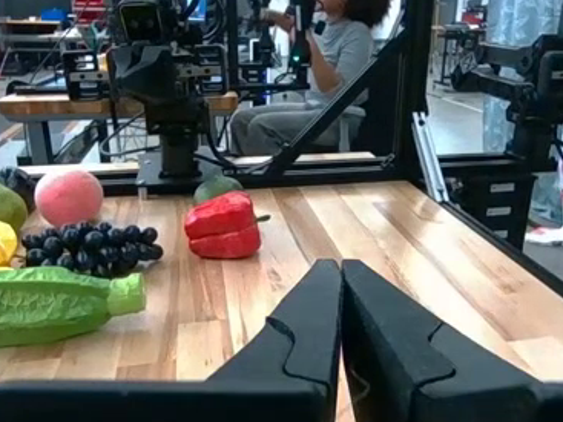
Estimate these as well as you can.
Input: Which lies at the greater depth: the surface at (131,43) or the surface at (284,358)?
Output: The surface at (131,43)
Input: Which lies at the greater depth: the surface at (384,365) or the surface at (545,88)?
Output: The surface at (545,88)
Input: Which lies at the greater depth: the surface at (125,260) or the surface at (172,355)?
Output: The surface at (125,260)
